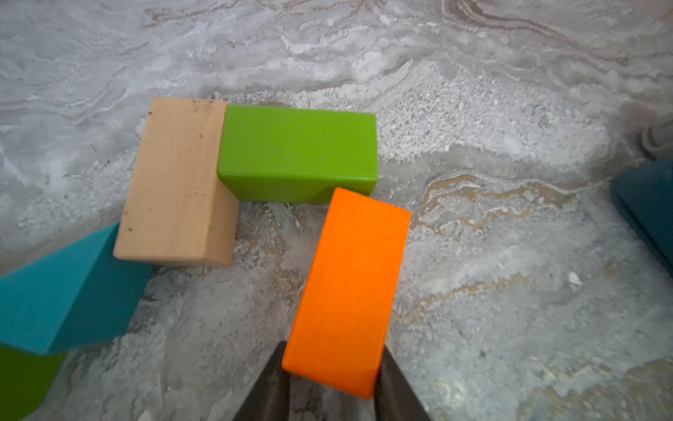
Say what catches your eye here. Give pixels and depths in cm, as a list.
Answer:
- orange block (349, 292): 7.4 cm

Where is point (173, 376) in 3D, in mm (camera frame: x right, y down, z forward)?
(-62, 59, 92)

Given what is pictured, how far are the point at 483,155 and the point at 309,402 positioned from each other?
141mm

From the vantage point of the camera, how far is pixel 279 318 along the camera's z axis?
10.0 centimetres

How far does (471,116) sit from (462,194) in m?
0.046

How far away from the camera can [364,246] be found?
78 mm

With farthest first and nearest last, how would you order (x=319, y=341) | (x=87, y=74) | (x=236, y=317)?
1. (x=87, y=74)
2. (x=236, y=317)
3. (x=319, y=341)

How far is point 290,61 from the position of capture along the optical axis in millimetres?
134

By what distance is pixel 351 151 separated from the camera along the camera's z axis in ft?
0.295

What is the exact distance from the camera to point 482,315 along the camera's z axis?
4.25 inches

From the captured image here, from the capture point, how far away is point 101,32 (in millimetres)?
129

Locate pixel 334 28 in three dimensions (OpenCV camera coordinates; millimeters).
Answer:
(2, -106, 142)

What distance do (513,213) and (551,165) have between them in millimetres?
39

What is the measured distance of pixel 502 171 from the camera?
128mm

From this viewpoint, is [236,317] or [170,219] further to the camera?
[236,317]

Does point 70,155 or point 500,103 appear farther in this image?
point 500,103

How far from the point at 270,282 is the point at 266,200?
0.113 feet

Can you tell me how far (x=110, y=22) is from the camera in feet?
0.430
